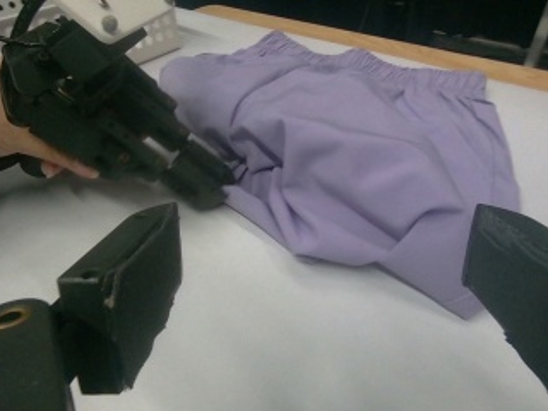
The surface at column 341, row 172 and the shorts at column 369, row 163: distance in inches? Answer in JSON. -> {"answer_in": 0.6}
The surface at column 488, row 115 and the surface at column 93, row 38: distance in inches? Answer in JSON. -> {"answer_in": 11.9}
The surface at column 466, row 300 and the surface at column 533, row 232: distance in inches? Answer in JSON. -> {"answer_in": 5.0}
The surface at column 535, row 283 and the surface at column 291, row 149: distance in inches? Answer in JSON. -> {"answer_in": 6.5}
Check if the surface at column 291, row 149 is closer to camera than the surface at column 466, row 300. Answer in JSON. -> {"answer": false}
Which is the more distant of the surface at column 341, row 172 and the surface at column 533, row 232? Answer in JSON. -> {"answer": "surface at column 341, row 172"}
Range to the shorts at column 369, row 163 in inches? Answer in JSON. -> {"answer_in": 8.1}
